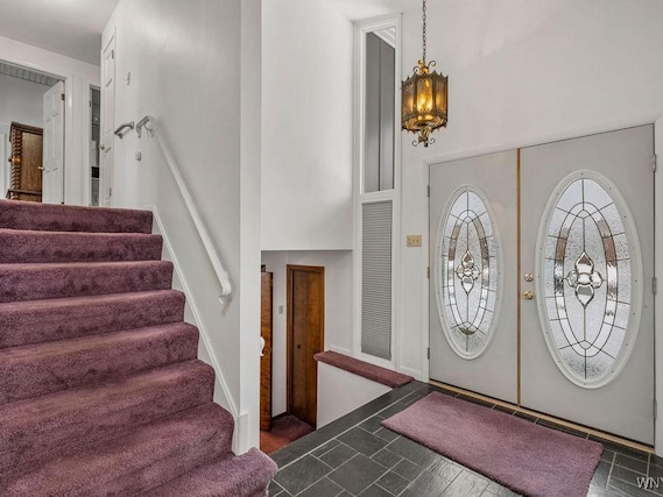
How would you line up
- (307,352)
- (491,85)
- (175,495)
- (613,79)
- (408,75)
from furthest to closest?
(307,352) → (408,75) → (491,85) → (613,79) → (175,495)

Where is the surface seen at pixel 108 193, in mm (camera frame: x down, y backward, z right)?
(-666, -4341, -2706)

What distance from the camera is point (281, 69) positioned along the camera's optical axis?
3.15 metres

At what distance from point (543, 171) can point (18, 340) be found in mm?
3453

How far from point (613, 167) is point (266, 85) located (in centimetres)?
268

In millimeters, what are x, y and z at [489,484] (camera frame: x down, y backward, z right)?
(1309, -1971, 877)

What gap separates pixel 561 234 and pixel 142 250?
308cm

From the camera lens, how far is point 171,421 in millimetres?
1771

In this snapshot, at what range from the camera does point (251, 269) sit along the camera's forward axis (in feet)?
6.40

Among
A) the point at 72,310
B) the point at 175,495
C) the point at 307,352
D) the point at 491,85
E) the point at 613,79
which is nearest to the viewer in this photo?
the point at 175,495

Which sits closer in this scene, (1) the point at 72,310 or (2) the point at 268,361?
(1) the point at 72,310

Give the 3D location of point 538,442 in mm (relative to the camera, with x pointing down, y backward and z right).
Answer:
(1282, -2347, 1367)

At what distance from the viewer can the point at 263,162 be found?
10.00 feet

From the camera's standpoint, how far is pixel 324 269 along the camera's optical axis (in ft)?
13.9

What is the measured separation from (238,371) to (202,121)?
155 centimetres

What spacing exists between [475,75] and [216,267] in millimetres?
2710

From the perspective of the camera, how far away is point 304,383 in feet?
15.2

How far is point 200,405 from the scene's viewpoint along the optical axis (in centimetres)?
196

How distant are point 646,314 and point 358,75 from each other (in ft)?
10.7

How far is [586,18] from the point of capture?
2514 mm

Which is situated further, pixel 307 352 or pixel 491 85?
pixel 307 352

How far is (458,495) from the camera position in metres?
1.90

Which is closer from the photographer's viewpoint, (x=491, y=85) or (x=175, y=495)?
(x=175, y=495)
